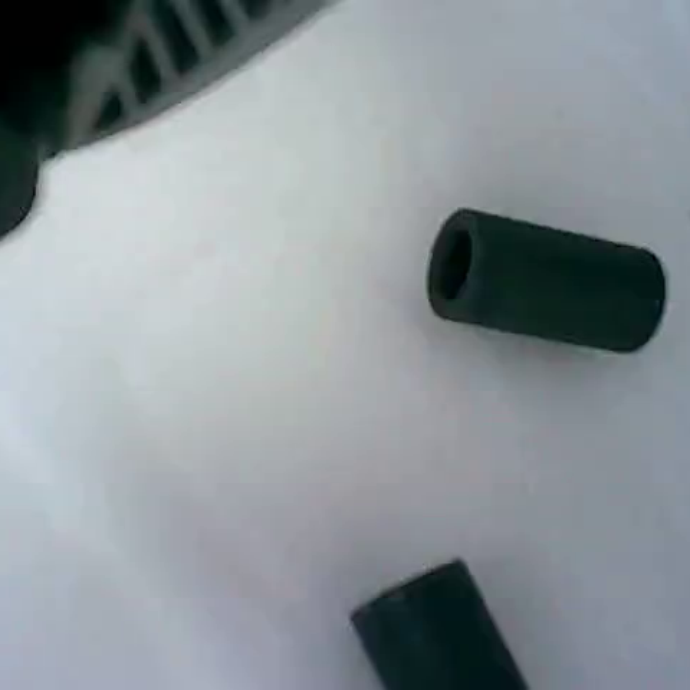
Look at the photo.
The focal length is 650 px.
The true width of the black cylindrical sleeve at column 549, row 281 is 1.9 cm.
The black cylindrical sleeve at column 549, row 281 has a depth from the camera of 10.9 cm.
